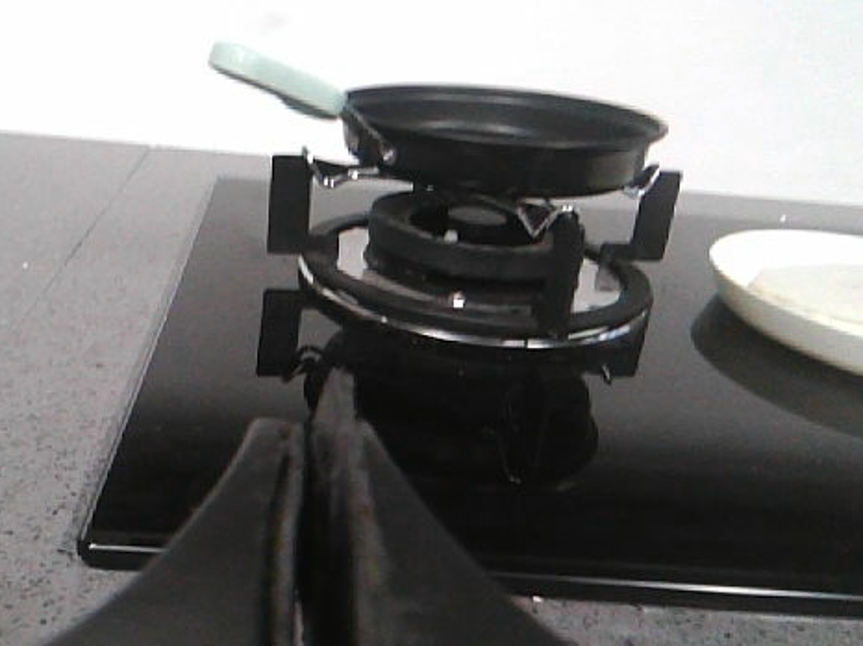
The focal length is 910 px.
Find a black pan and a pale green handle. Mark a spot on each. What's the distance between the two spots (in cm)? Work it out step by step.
Black pan: at (560, 160), depth ≈ 36.7 cm
Pale green handle: at (304, 91), depth ≈ 36.5 cm
Offset in the image plane ≈ 10.7 cm
Depth offset = 36.7 - 36.5 = 0.2 cm
Distance = √(offset in the image plane² + depth offset²) = √(10.7² + 0.2²) = 10.7 cm
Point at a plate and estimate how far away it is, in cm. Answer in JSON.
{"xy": [823, 291], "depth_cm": 48.1}
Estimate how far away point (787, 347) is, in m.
0.43
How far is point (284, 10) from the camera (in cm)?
68.5
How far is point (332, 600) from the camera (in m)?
0.09
